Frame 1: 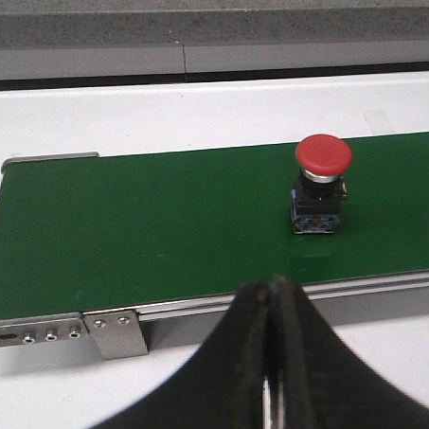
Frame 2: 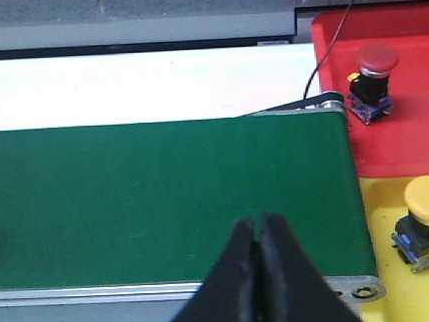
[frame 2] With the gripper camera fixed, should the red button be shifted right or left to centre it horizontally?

left

